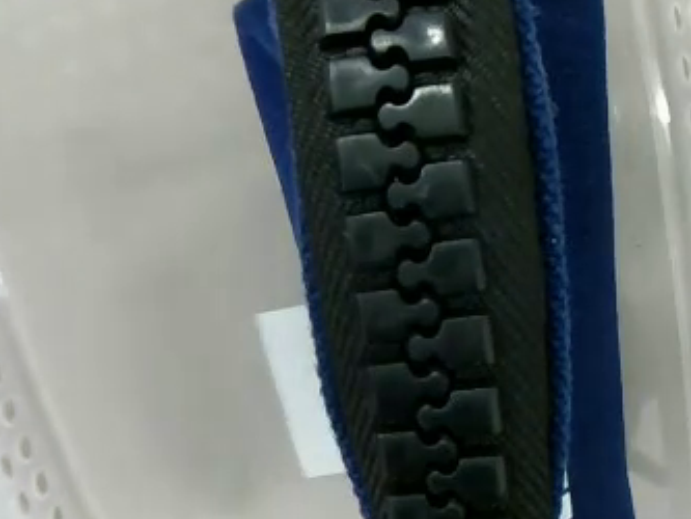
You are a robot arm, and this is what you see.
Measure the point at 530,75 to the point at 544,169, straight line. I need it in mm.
~9 millimeters.
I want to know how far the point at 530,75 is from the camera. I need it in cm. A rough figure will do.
~7 centimeters.
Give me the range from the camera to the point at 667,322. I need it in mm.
~182 millimeters.
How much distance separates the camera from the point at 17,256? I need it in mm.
~199 millimeters.
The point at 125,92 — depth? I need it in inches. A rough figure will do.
~7 inches.
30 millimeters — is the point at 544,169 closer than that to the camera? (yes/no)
No.
